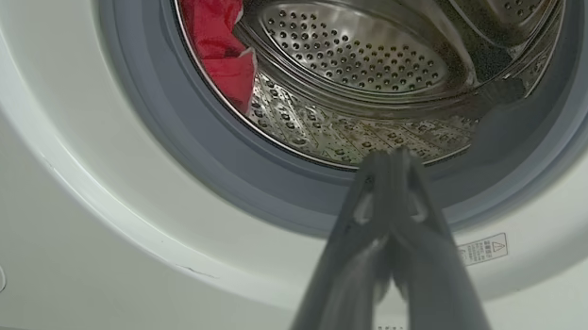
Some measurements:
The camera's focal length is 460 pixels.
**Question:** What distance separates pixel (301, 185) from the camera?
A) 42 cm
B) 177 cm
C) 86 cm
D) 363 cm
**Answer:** A)

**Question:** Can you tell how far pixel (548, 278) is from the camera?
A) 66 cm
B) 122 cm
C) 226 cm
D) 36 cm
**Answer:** D)

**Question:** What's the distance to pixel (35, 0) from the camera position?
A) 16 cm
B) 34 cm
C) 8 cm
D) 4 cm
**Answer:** B)

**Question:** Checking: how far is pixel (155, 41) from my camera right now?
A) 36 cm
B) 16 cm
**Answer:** A)

